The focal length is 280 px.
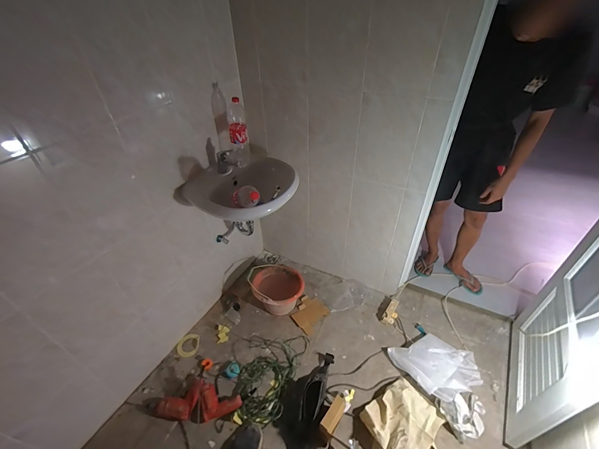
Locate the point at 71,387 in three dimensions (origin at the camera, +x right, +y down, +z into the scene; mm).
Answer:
(-854, 614, 1049)

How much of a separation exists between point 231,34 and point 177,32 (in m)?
0.276

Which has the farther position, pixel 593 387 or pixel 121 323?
pixel 121 323

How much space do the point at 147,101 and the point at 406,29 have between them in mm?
977

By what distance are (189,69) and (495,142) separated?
135.1 centimetres

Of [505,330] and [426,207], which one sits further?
[505,330]

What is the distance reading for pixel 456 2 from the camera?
2.880ft

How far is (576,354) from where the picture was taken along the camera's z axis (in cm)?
84.3

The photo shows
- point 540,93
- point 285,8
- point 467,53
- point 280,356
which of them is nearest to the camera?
point 467,53

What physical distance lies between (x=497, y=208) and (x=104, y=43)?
173.8cm

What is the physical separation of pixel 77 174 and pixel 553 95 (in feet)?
5.506

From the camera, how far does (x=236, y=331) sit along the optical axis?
154.4cm

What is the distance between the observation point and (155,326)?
1.333 metres

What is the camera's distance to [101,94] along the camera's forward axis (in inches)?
36.17

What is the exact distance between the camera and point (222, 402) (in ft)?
4.036

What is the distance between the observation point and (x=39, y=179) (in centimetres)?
76.9

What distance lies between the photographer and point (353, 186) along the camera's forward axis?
4.532 feet

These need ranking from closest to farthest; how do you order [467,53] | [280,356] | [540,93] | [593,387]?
[593,387], [467,53], [540,93], [280,356]

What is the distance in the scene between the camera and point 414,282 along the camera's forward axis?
171.8 centimetres

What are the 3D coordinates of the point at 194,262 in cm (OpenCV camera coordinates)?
(-54.6, 19.7, 145.7)

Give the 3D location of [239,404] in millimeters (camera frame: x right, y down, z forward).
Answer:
(-262, 788, 1221)

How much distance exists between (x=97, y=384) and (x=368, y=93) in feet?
5.285
